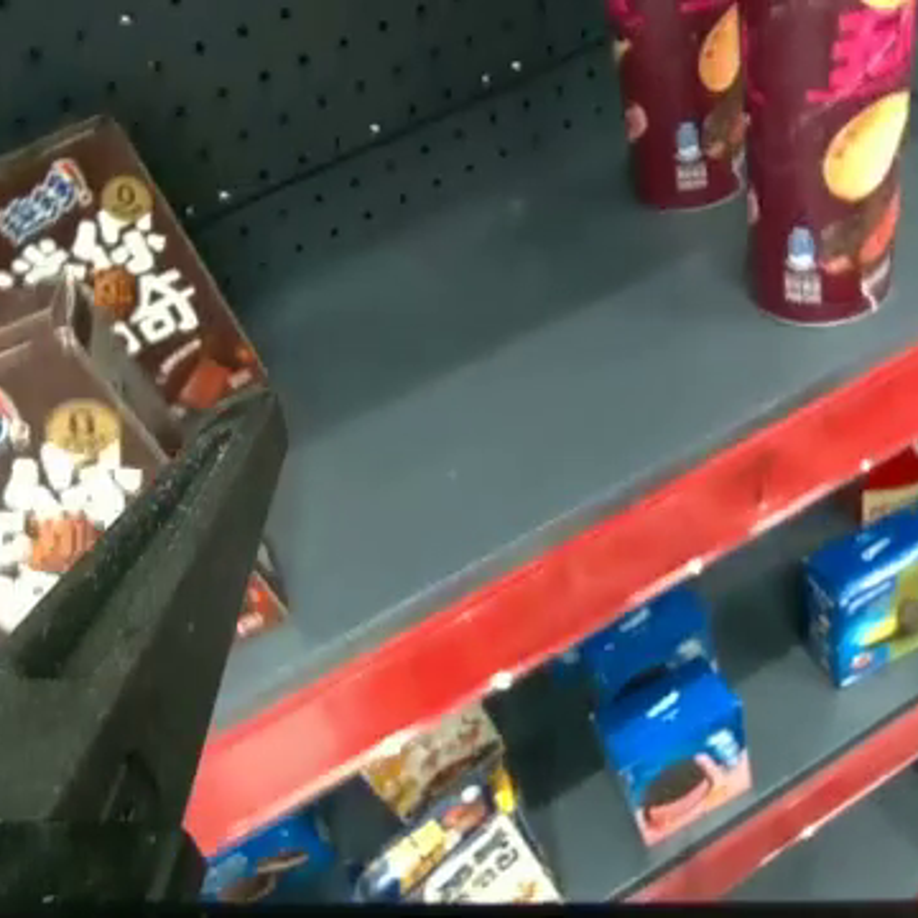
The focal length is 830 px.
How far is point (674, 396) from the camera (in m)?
0.37
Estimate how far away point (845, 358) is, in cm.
37.0
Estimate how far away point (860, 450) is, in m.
0.37
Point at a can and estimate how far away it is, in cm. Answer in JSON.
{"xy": [830, 47], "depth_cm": 29.9}
